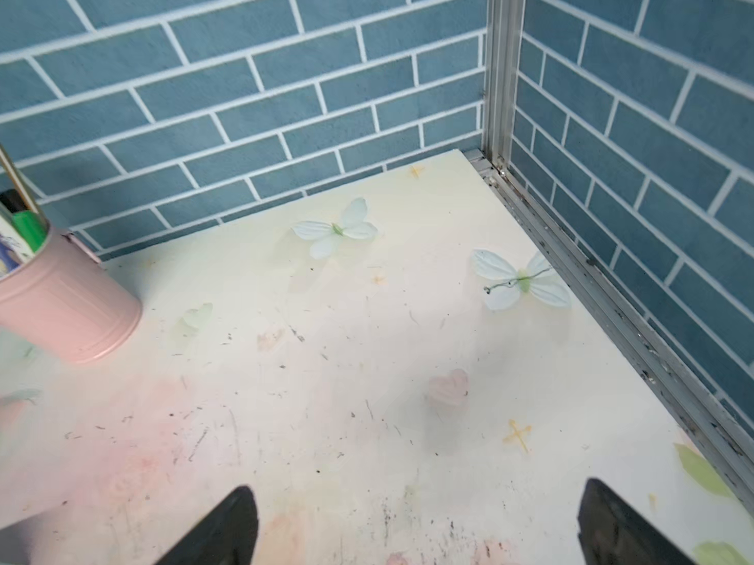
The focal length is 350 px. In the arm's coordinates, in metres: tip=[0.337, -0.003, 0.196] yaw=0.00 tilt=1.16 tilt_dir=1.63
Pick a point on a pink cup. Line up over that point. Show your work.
Pink cup: pixel (54, 310)
Going straight down, the gripper lands at: (447, 564)
Gap right in the picture ~ -0.356 m
Gap up in the picture ~ 0.187 m
Picture right, in the arm's axes = (cos(yaw), sin(yaw)) = (cos(0.00), sin(0.00)) = (1.000, 0.000)
Picture up, in the arm's axes = (-sin(yaw), cos(yaw)) = (0.000, 1.000)
Move = gap right * picture right + gap up * picture up = -0.356 * (1.000, 0.000) + 0.187 * (0.000, 1.000) = (-0.356, 0.187) m
Target = tip + move = (0.337, -0.003) + (-0.356, 0.187) = (-0.019, 0.184) m
Distance to move = sqrt((-0.356)**2 + 0.187**2) = 0.402 m
Already lined up (within 0.02 m)? 0.402 >= 0.02, so no
